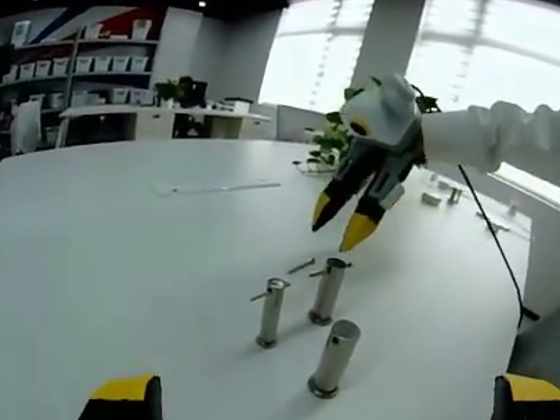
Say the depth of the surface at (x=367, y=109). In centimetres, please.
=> Seen from the camera, the surface at (x=367, y=109) lies at a depth of 28.1 cm.
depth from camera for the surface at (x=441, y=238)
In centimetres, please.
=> The surface at (x=441, y=238) is at a depth of 58.5 cm.
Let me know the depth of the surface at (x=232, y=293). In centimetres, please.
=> The surface at (x=232, y=293) appears at a camera distance of 29.2 cm.
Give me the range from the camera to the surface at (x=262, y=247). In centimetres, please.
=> The range from the camera to the surface at (x=262, y=247) is 39.4 cm.
